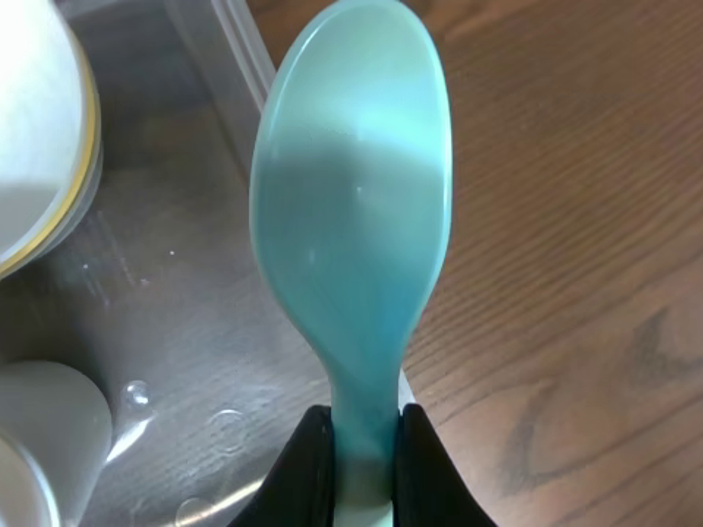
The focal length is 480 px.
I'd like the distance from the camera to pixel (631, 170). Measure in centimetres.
Roughly 25.5 cm.
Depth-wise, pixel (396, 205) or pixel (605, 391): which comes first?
Pixel (396, 205).
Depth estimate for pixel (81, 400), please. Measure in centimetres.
Roughly 17.0 cm.
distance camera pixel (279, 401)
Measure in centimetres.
Roughly 21.4 cm.
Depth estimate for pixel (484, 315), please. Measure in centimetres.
Roughly 23.6 cm.
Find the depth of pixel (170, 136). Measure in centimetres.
Roughly 20.5 cm.
